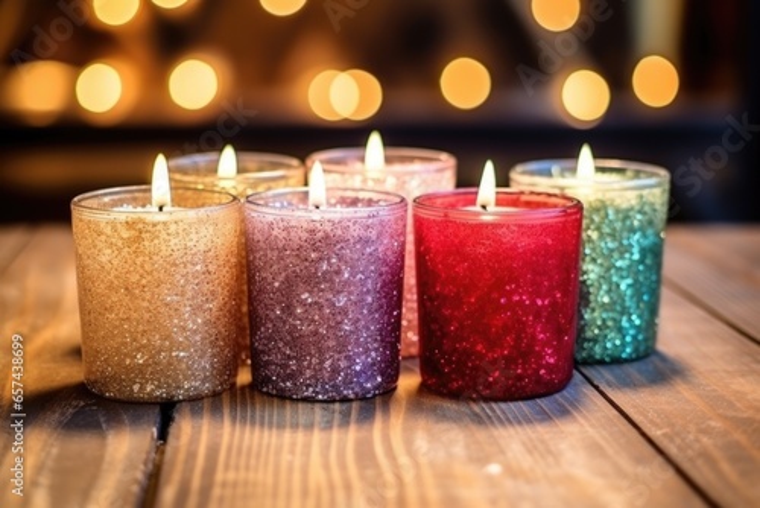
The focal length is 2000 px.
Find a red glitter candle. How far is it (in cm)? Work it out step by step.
Pixel: (497, 292)
Opposite edges: (496, 399), (499, 190)
Apparent size = √((499 − 496)² + (399 − 190)²) = 209 px
Physical size ≈ 8.2 cm
Distance from the camera = focal length × physical size / apparent size = 2000 × 8.2 / 209 = 78.5 cm
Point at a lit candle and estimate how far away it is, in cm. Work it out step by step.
Pixel: (157, 291)
Opposite edges: (160, 157), (163, 400)
Apparent size = √((163 − 160)² + (400 − 157)²) = 243 px
Physical size ≈ 9.5 cm
Distance from the camera = focal length × physical size / apparent size = 2000 × 9.5 / 243 = 78.2 cm
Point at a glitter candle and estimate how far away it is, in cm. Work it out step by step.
Pixel: (395, 180)
Opposite edges: (377, 136), (417, 353)
Apparent size = √((417 − 377)² + (353 − 136)²) = 221 px
Physical size ≈ 9.5 cm
Distance from the camera = focal length × physical size / apparent size = 2000 × 9.5 / 221 = 86.0 cm
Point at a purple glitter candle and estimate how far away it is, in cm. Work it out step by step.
Pixel: (326, 292)
Opposite edges: (326, 399), (330, 189)
Apparent size = √((330 − 326)² + (399 − 189)²) = 210 px
Physical size ≈ 8.2 cm
Distance from the camera = focal length × physical size / apparent size = 2000 × 8.2 / 210 = 78.1 cm
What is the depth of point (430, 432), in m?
0.739
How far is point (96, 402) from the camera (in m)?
0.784
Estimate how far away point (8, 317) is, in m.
0.907
